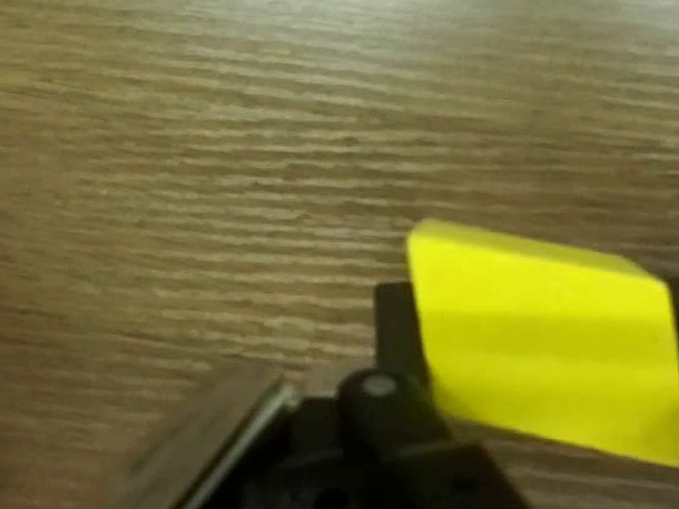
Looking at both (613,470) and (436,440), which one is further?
(613,470)

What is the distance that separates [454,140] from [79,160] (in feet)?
0.27

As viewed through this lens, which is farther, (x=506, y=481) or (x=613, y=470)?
(x=613, y=470)

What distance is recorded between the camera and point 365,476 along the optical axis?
4.45 inches

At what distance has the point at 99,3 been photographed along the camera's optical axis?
0.20 meters

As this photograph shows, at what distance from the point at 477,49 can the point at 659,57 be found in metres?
0.04

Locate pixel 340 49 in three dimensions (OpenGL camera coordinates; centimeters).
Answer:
(0.0, 4.3, -18.8)

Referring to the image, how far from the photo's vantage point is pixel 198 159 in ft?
0.65

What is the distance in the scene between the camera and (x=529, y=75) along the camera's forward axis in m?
0.18

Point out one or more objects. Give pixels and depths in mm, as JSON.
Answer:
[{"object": "small yellow block", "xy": [554, 342], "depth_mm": 143}]

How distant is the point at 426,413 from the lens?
11.8cm

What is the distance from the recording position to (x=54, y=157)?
204 millimetres

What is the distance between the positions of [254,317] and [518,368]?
2.87 inches

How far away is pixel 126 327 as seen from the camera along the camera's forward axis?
20.5 cm

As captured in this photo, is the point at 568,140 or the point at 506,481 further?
the point at 568,140

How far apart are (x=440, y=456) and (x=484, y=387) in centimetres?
4.4

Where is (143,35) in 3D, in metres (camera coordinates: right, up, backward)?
(-0.042, 0.047, -0.197)

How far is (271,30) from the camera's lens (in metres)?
0.19
